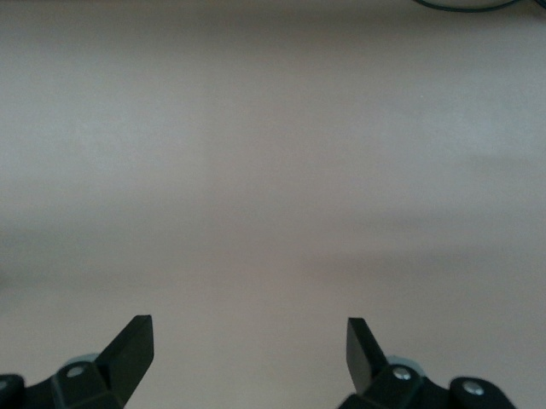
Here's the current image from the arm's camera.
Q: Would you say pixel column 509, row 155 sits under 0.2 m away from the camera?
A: no
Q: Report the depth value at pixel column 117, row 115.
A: 0.525 m
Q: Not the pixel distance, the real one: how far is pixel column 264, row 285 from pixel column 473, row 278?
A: 0.369 m
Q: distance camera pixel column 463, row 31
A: 0.523 m
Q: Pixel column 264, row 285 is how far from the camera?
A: 0.569 m
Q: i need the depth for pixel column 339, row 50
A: 0.522 m
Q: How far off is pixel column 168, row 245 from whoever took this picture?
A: 0.556 m
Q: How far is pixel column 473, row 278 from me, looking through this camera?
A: 0.578 m
